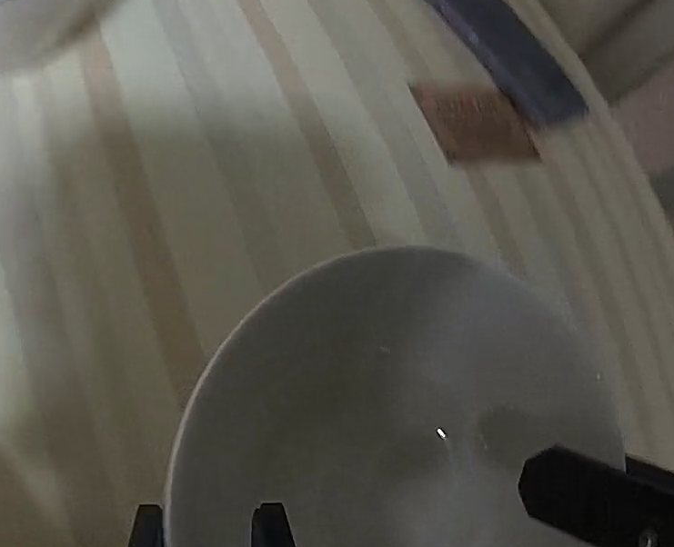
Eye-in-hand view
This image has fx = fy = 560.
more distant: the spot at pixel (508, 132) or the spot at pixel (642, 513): spot at pixel (508, 132)
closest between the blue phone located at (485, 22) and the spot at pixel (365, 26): spot at pixel (365, 26)
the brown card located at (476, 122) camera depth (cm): 28.2
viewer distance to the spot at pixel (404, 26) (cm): 28.9
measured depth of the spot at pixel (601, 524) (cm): 10.6
